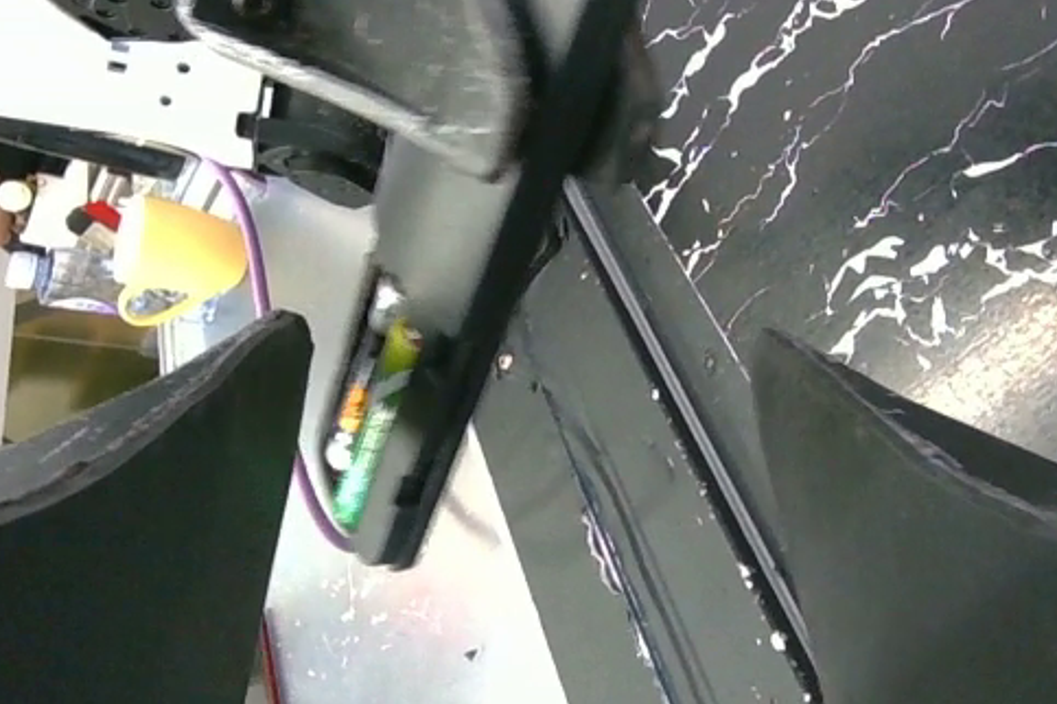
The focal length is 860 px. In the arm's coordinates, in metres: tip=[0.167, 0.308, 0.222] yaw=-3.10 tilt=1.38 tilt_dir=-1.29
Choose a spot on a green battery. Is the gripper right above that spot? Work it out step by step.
Green battery: at (397, 364)
Going straight down, the gripper lands at: (523, 352)
Error right in the image ~ -0.004 m
Error up in the image ~ -0.005 m
Image right, in the arm's axes = (cos(yaw), sin(yaw)) = (cos(-3.10), sin(-3.10)) = (-0.999, -0.042)
Image up, in the arm's axes = (-sin(yaw), cos(yaw)) = (0.042, -0.999)
Move = error right * image right + error up * image up = -0.004 * (-0.999, -0.042) + (-0.005) * (0.042, -0.999) = (0.004, 0.005) m
Target = tip + move = (0.167, 0.308) + (0.004, 0.005) = (0.171, 0.313) m
Length of the move = sqrt(0.004**2 + 0.005**2) = 0.006 m
Lined up (within 0.02 m)? 0.006 < 0.02, so yes
